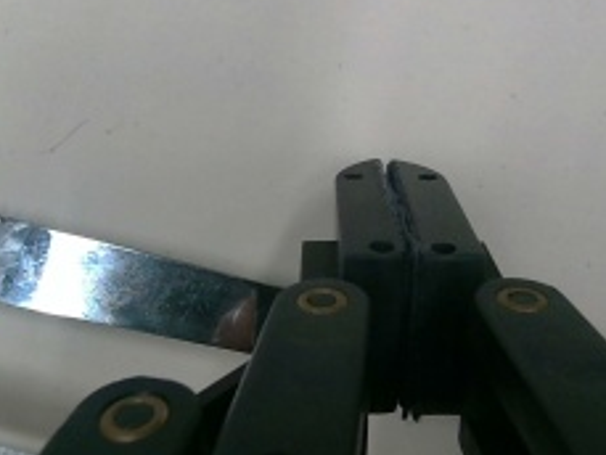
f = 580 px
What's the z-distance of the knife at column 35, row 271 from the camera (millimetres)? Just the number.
109
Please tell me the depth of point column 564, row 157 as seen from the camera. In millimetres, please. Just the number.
108
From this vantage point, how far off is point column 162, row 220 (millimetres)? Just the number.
109
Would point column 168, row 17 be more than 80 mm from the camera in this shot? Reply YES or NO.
YES
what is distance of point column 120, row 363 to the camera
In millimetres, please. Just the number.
109
